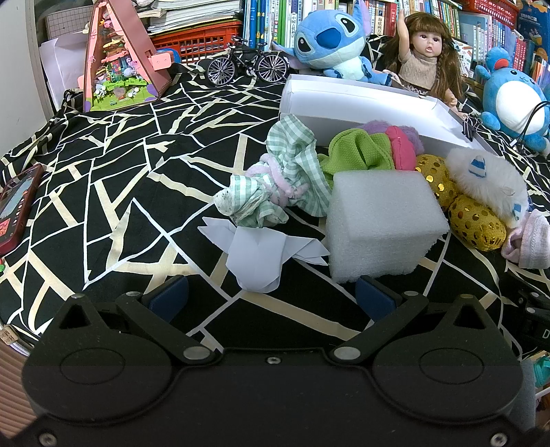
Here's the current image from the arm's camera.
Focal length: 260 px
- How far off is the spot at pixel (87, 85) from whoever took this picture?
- ~37.1 centimetres.
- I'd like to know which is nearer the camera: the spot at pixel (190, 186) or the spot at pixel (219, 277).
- The spot at pixel (219, 277).
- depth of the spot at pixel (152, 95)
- ~42.5 centimetres.
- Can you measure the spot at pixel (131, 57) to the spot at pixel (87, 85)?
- ~11.9 centimetres.
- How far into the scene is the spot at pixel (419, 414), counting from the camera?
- ~3.3 centimetres.
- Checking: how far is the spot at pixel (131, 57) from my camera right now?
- ~35.8 centimetres.
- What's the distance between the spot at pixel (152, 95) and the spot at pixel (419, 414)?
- ~55.1 centimetres.
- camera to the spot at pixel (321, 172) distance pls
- ~15.8 centimetres.
